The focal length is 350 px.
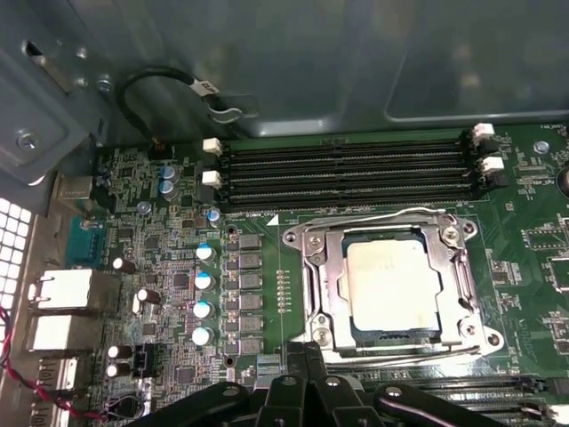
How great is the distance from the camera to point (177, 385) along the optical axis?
0.544 feet

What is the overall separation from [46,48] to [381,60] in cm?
13.7

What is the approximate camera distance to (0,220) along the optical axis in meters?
0.141

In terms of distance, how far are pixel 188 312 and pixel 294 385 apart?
0.087 m

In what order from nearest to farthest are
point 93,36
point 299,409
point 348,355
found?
1. point 299,409
2. point 93,36
3. point 348,355

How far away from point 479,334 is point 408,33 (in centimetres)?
13.8

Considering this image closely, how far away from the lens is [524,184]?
194mm

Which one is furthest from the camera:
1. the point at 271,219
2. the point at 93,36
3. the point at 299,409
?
the point at 271,219

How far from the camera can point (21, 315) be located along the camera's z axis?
0.483 ft

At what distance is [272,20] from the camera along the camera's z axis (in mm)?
139

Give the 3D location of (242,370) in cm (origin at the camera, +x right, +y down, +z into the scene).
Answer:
(-2.0, 7.3, 16.7)

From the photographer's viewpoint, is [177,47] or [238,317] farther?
[238,317]

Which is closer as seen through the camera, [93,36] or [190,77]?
[93,36]

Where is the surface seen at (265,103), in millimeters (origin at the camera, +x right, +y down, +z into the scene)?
(-10, -61, 187)

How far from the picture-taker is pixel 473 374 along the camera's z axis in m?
0.161

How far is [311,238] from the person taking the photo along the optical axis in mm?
182

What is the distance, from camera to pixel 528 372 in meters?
0.162

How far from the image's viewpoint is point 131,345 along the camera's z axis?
0.564 feet

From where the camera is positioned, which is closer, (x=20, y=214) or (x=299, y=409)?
(x=299, y=409)

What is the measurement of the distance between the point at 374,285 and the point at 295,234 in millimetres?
48

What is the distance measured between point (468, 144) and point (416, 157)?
0.028 m

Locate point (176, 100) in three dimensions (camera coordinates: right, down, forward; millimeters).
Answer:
(-55, -59, 176)

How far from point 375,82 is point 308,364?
0.133 meters
